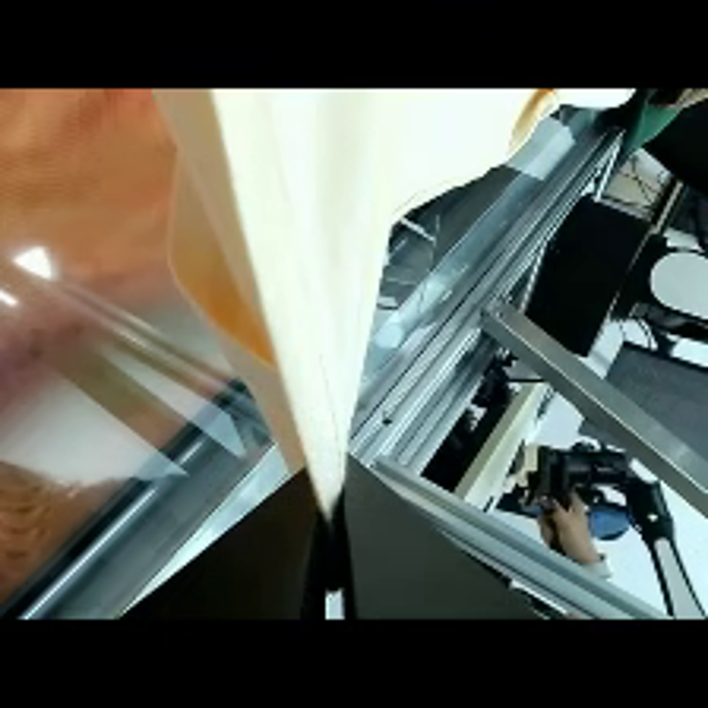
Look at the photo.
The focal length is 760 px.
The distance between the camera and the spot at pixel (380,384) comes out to 50.1 cm.
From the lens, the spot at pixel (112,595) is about 29.3 cm away.
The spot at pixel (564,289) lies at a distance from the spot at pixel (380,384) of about 28.6 cm.
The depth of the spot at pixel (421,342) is 53.2 cm.
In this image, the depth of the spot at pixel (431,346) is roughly 54.3 cm.
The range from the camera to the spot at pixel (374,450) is 48.2 cm.
